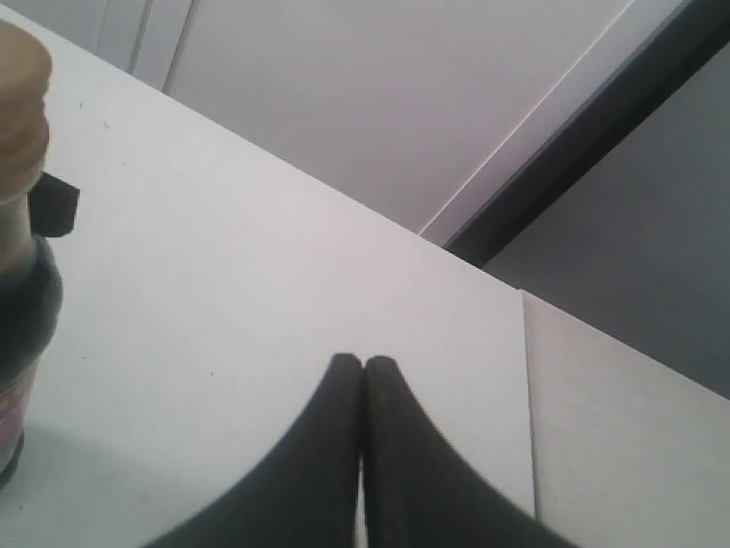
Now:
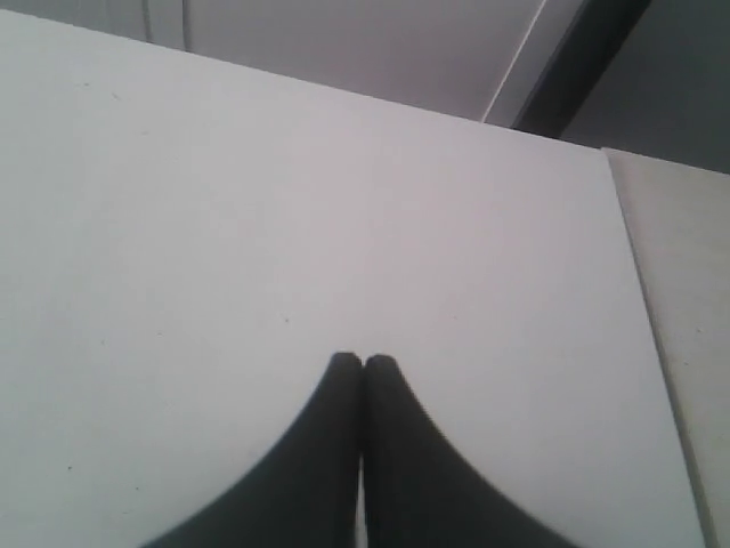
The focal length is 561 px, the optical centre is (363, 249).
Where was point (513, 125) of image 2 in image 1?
[446, 244]
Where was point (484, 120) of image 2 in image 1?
[421, 233]
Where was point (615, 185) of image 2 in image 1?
[524, 323]
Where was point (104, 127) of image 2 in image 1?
[88, 149]
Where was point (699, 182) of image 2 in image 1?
[592, 339]
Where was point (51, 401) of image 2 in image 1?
out of view
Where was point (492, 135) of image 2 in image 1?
[432, 252]
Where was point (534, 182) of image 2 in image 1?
[459, 302]
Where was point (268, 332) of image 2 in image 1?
[194, 380]
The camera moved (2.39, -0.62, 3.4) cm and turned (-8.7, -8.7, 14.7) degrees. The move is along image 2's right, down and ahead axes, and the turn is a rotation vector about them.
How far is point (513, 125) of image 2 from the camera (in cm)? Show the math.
Match in image 1: (446, 244)
Lens distortion: small
Without the rotation = (446, 244) rotated by (8.7, 8.7, -14.7) degrees = (522, 124)
Disparity in x = 522 - 513 = 9 px, too small to triangulate
Estimated depth ≈ 105.0 cm
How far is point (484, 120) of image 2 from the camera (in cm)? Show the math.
Match in image 1: (421, 233)
Lens distortion: small
Without the rotation = (421, 233) rotated by (8.7, 8.7, -14.7) degrees = (493, 120)
Disparity in x = 493 - 484 = 9 px, too small to triangulate
Estimated depth ≈ 104.5 cm
